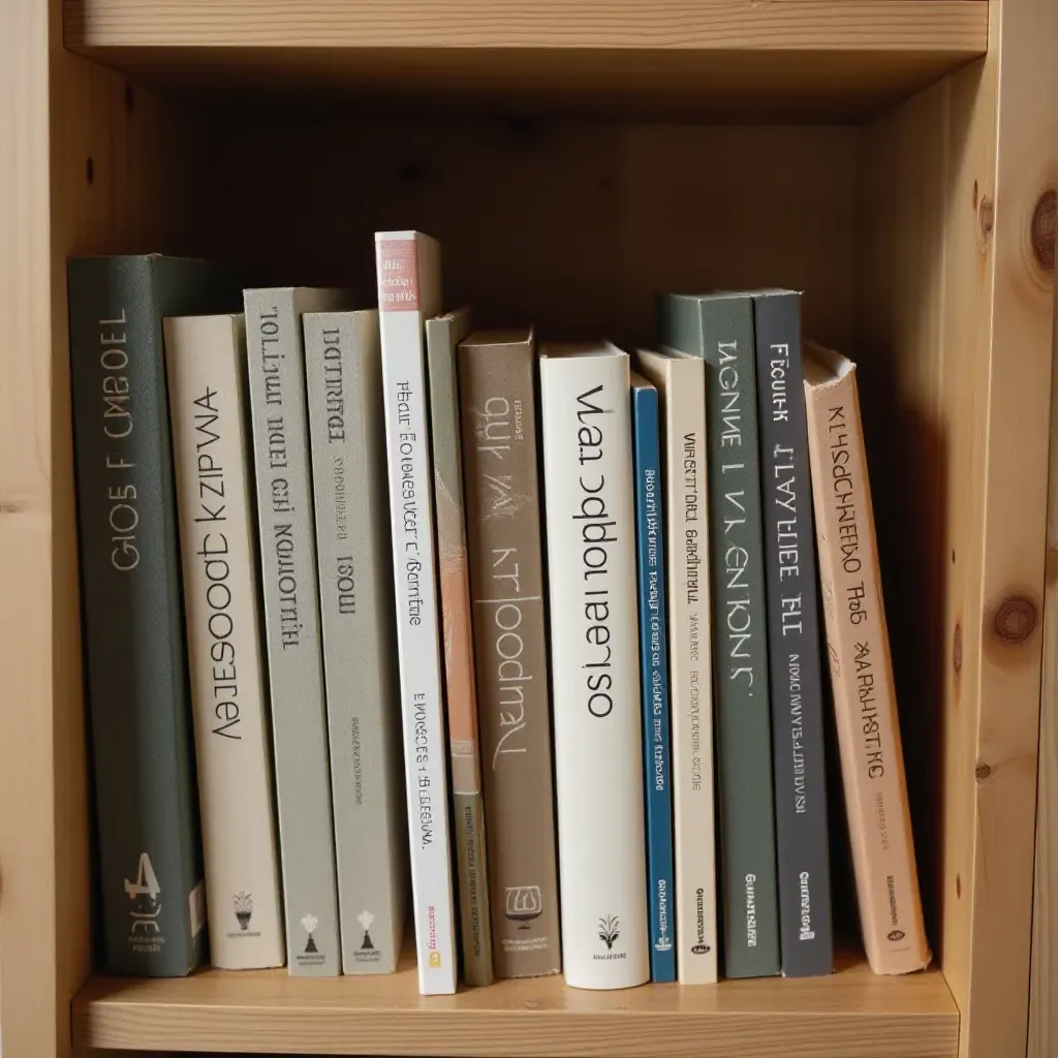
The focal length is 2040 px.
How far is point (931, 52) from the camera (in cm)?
63.4
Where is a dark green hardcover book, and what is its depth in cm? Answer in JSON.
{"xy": [136, 605], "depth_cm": 66.1}
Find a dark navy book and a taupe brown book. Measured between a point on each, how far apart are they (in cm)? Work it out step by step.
Dark navy book: at (653, 674), depth ≈ 66.4 cm
Taupe brown book: at (458, 643), depth ≈ 65.9 cm
Offset across the image ≈ 6.4 cm
Depth offset = 66.4 − 65.9 = 0.5 cm
Total distance = √(offset across the image² + depth offset²) = √(6.4² + 0.5²) = 6.4 cm
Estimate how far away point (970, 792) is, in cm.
64.5
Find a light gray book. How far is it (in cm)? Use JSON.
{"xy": [291, 620], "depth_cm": 66.5}
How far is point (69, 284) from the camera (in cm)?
64.8
